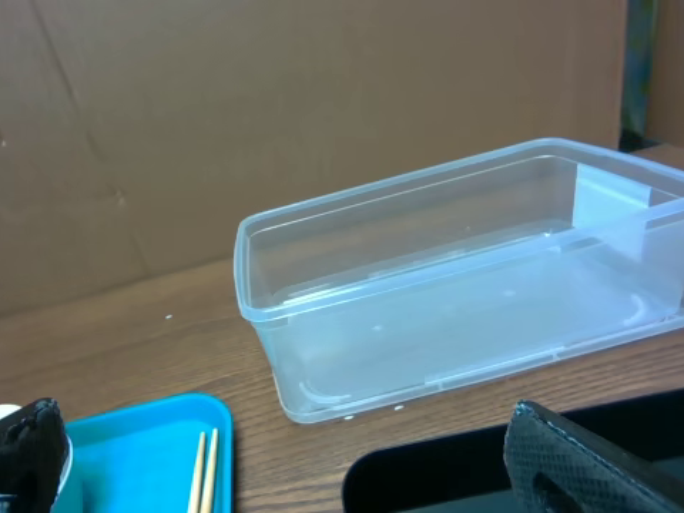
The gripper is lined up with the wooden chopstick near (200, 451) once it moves 2.4 inches left and 7.8 inches down.
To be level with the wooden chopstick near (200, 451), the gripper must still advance 6.8 inches.
